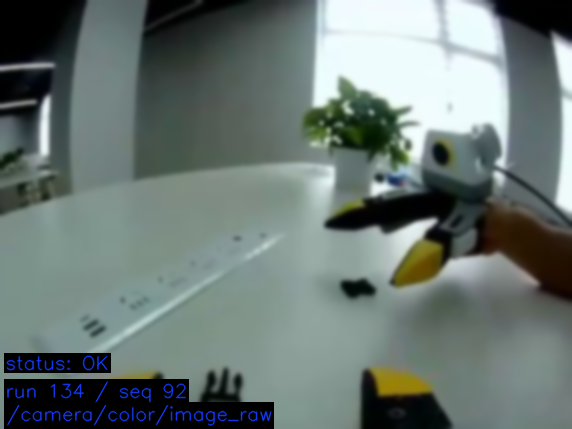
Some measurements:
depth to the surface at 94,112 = 5.9 ft.
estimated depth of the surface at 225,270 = 0.8 ft.
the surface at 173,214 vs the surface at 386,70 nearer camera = The surface at 173,214.
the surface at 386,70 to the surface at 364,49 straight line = 0.9 ft.
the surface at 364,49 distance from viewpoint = 6.7 ft.
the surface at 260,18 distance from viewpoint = 7.3 ft.
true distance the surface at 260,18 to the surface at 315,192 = 8.2 ft.
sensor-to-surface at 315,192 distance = 2.2 ft.
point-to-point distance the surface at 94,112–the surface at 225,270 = 7.9 ft.
